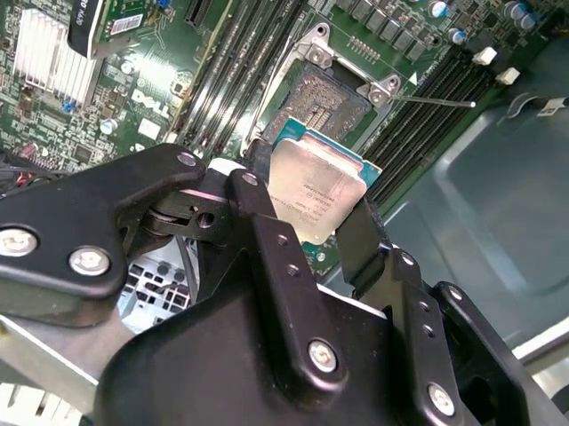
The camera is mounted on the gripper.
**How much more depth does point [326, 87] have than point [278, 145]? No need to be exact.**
88 millimeters

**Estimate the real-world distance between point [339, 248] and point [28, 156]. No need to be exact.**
245 millimeters

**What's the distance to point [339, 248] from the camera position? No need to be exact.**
151 millimeters

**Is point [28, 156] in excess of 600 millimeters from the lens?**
No

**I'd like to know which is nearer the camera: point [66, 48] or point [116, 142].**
Point [66, 48]

